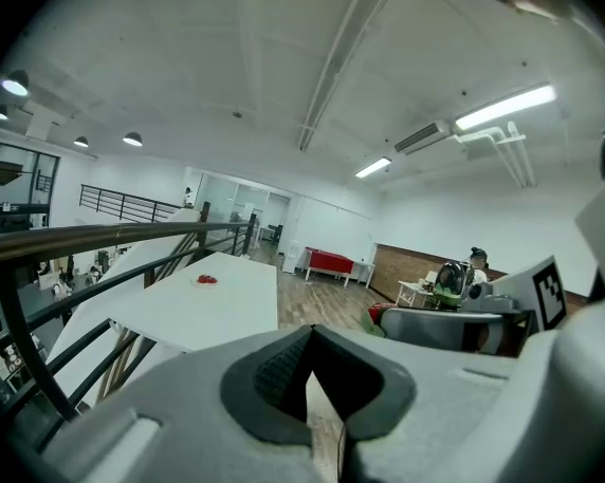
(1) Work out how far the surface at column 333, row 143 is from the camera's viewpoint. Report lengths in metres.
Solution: 3.581 metres
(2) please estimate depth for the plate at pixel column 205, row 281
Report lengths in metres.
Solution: 0.772 metres
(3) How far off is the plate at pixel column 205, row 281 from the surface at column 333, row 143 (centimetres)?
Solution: 407.4 centimetres
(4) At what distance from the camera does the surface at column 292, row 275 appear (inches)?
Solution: 158.4 inches
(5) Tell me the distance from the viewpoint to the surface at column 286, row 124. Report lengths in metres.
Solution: 3.426 metres
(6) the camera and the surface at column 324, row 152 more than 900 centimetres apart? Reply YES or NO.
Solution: NO
